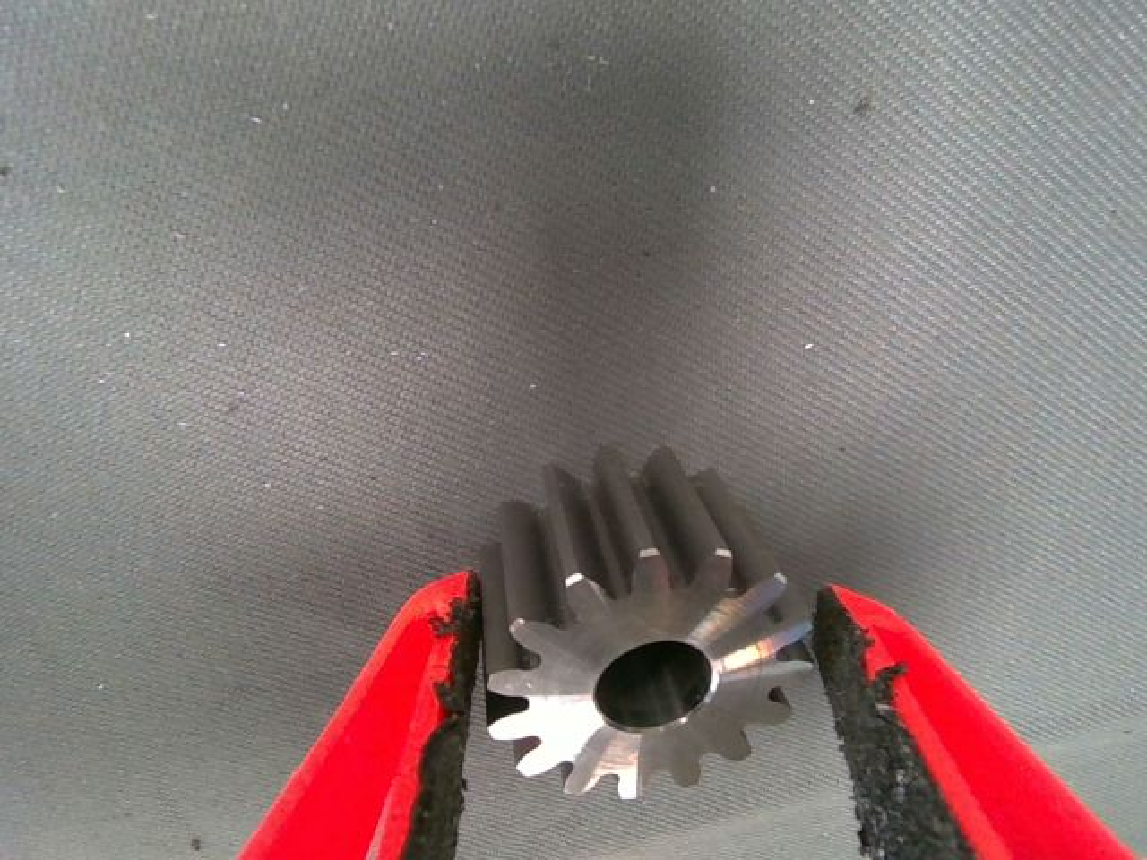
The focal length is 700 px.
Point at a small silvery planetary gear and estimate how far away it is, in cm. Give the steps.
Location: (642, 626)
Edge pixels: (485, 629), (805, 615)
Span in the image = √((805 − 485)² + (629 − 615)²) = 320 px
Physical span ≈ 3.9 cm
Depth = focal length × physical span / span in the image = 700 × 3.9 / 320 = 8.5 cm
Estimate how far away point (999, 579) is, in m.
0.123
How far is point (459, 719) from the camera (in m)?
0.074
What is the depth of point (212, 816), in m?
0.116
